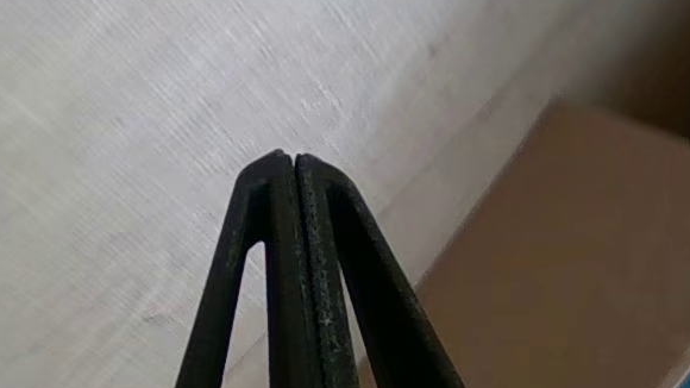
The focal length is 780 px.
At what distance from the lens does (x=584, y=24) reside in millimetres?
358

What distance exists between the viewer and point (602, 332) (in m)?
0.292

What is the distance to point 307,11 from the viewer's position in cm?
30.5

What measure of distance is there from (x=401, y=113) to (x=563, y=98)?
80mm

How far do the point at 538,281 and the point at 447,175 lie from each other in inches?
2.48

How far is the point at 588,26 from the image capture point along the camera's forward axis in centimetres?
35.9

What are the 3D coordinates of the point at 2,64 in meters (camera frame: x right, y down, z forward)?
(-0.124, -0.047, 0.265)

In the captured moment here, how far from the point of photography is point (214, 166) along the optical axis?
0.312 metres

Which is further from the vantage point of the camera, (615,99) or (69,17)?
(615,99)

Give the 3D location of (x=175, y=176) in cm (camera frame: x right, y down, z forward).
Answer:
(-6.9, -0.7, 30.7)

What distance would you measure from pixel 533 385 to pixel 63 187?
19.4 cm

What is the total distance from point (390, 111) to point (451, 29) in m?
0.042

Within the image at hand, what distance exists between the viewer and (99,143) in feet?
0.950

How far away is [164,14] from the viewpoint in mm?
283

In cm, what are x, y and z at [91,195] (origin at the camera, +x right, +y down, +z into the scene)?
(-10.1, 0.1, 29.5)

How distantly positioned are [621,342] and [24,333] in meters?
0.228

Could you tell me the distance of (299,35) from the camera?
307 mm

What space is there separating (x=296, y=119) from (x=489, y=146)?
0.308 feet

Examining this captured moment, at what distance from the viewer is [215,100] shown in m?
0.303
